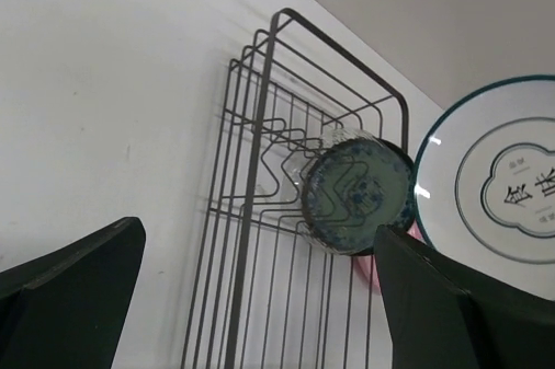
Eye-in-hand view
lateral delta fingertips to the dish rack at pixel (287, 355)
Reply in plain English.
Lining my fingers up with the dish rack takes a sideways move of 0.021 m to the right.
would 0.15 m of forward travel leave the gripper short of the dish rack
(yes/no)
no
